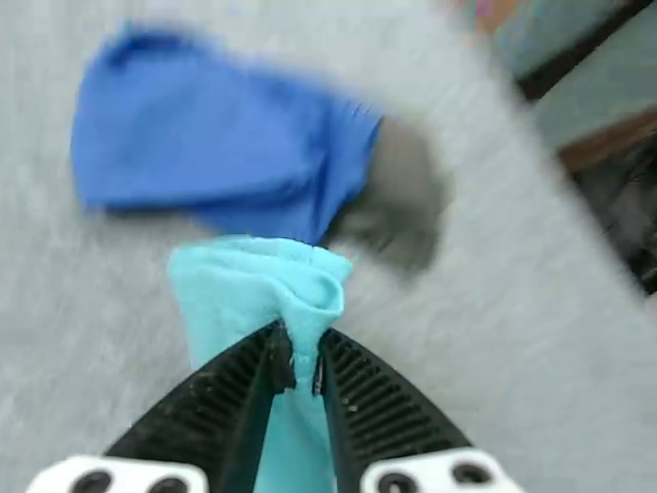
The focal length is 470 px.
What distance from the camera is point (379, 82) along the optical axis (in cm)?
42.0

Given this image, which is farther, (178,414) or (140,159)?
(140,159)

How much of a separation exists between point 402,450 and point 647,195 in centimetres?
170.4

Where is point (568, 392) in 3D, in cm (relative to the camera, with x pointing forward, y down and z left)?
(41.7, 13.4, -22.2)

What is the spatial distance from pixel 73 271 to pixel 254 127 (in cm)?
15.3

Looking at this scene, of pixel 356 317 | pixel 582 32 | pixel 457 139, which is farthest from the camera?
pixel 582 32

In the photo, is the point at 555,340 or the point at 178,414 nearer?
the point at 178,414

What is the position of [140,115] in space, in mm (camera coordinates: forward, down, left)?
(308, -83, 117)

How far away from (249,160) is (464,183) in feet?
0.706

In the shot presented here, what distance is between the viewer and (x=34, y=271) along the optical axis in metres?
0.304

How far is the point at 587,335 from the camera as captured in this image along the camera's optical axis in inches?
17.21

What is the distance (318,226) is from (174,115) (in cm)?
12.2

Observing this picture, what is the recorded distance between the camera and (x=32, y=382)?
0.950ft

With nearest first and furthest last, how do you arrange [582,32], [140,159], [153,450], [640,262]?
1. [153,450]
2. [140,159]
3. [582,32]
4. [640,262]

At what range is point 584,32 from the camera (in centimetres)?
78.8

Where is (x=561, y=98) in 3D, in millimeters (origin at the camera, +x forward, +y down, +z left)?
(872, -266, -452)

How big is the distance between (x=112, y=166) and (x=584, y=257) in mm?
425

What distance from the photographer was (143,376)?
311 mm

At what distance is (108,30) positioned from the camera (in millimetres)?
352

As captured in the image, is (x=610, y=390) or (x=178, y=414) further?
(x=610, y=390)

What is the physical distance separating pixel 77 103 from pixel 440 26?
13.26 inches

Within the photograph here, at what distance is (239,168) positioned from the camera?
1.003 feet

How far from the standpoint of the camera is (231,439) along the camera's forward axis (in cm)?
8.4
